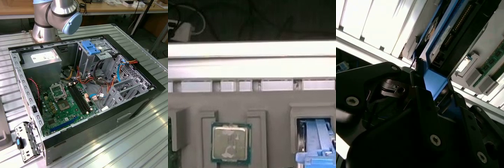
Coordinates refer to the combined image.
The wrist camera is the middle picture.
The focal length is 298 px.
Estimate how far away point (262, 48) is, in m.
0.286
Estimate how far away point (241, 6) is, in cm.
111.1
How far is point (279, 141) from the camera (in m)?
0.278
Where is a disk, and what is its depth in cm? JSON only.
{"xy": [318, 136], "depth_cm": 19.7}
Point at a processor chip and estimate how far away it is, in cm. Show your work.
Pixel: (230, 144)
Edge pixels: (210, 142), (249, 143)
Span in pixels = √((249 − 210)² + (143 − 142)²) = 39 px
Physical span ≈ 3.6 cm
Distance from the camera = focal length × physical span / span in pixels = 298 × 3.6 / 39 = 27.5 cm
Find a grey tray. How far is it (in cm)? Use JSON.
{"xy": [233, 103], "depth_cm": 27.9}
